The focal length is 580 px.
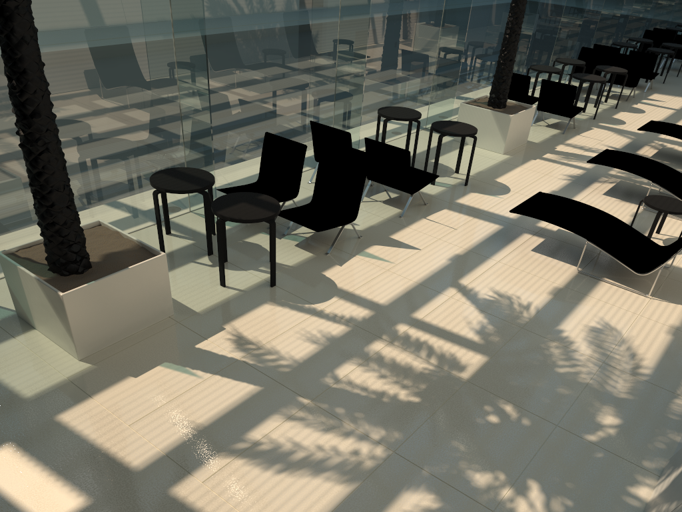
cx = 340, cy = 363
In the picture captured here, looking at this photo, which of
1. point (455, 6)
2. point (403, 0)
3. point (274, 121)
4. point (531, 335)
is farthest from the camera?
point (455, 6)

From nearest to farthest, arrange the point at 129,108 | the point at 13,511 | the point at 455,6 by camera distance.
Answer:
1. the point at 13,511
2. the point at 129,108
3. the point at 455,6

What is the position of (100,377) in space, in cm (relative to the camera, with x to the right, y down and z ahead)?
(-197, 11, 476)

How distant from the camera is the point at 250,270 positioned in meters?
6.32

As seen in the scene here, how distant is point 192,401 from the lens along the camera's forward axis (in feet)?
15.1

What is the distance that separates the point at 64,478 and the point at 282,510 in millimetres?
1495

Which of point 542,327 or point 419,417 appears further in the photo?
point 542,327

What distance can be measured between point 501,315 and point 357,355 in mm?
1711

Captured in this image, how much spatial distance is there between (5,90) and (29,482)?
3571 mm

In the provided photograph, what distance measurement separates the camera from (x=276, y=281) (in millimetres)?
6171

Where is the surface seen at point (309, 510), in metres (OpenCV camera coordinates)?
(-0.21, 0.97, 3.85)

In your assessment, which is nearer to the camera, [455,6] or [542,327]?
[542,327]

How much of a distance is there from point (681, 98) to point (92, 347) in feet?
52.5

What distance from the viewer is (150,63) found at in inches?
241

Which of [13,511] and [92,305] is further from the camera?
[92,305]

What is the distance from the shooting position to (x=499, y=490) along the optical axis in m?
4.10

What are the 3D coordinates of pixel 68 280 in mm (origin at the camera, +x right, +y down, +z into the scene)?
(-2218, -683, 4735)

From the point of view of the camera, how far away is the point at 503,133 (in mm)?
9950

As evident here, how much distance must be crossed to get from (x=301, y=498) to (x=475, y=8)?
33.9 feet

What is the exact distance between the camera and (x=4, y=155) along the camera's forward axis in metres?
5.37

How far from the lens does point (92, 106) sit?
5.82 m

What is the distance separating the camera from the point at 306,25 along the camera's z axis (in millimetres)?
7585

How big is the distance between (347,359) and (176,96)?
377 cm
